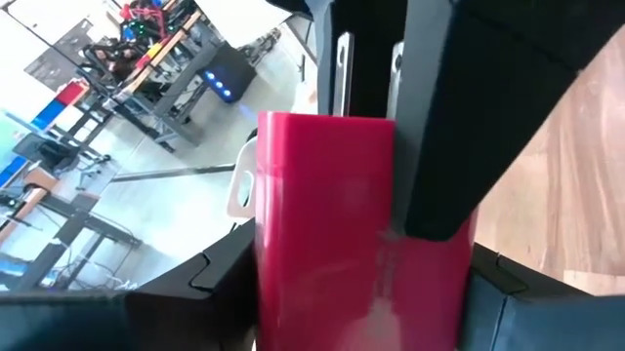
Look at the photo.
In camera coordinates, the spot at pixel (203, 104) has a depth of 408.1 cm.
Seen from the camera, the spot at pixel (453, 301) lies at a depth of 6.7 cm.
The spot at pixel (203, 104) lies at a distance from the spot at pixel (369, 320) of about 437.9 cm.
Relative to the camera, the spot at pixel (154, 19) sits at a depth of 326.5 cm.
The distance from the camera to the spot at pixel (369, 320) is 6.5 cm.
In this image, the depth of the spot at pixel (553, 197) is roughly 25.7 cm.
The spot at pixel (362, 26) appears at a camera distance of 9.8 cm.
